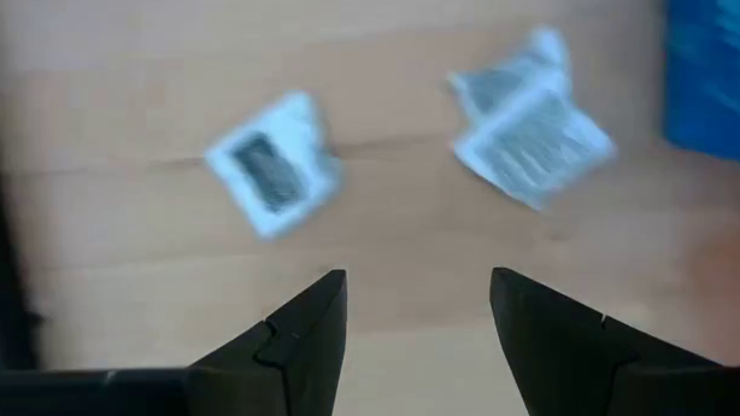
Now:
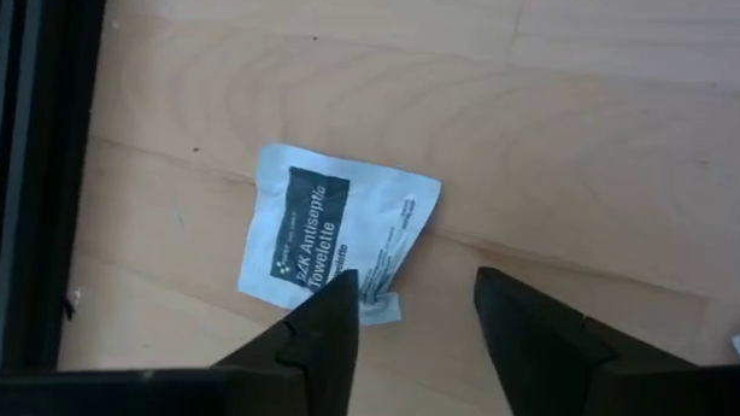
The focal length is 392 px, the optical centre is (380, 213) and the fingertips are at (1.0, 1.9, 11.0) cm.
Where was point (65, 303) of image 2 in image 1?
[29, 316]
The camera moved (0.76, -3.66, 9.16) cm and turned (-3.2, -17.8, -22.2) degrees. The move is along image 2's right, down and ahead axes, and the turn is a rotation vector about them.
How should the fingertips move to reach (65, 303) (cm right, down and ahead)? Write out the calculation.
Same point in image 1: (29, 316)
Lens distortion: small
With the camera's turn undone = (29, 316) rotated by (3.2, 17.8, 22.2) degrees = (198, 184)
Disparity in x = 198 - 65 = 133 px
Pixels from centre = 198 - 380 = -182 px
Depth = (focal length · move right - pixels from centre · move ahead) / disparity = (392 · 0.76 - (-182) · 9.16) / 133 = (297.92 - (-1667.12)) / 133 = 1965.04 / 133 = 14.8 cm
Right of the camera ≈ -12.1 cm
Down from the camera ≈ 3.4 cm
Offset = (right, down, depth) - fingertips = (-12.1, 3.4, 14.8) - (1.0, 1.9, 11.0) = (-13.1, 1.5, 3.8) cm
Would the fingertips close on that exact spot? no
